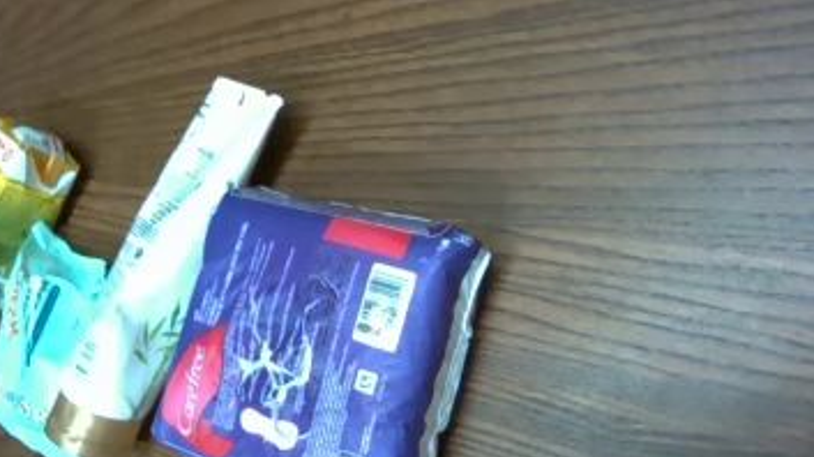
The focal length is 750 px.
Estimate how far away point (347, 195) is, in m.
0.379
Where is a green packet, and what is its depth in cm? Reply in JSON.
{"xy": [17, 181], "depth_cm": 43.1}
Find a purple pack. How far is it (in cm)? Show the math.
Location: (323, 342)
Edge pixels: (184, 324), (454, 395)
Size in pixels = sqrt((454 - 184)^2 + (395 - 324)^2) = 279 px
True size: about 12.4 cm
Distance from the camera = focal length * true size / size in pixels = 750 * 12.4 / 279 = 33.3 cm
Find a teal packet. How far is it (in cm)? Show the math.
Location: (58, 278)
Edge pixels: (29, 448), (57, 237)
Size in pixels = sqrt((57 - 29)^2 + (448 - 237)^2) = 213 px
True size: about 12.7 cm
Distance from the camera = focal length * true size / size in pixels = 750 * 12.7 / 213 = 44.7 cm
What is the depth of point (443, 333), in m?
0.302
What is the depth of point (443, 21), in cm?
36.5
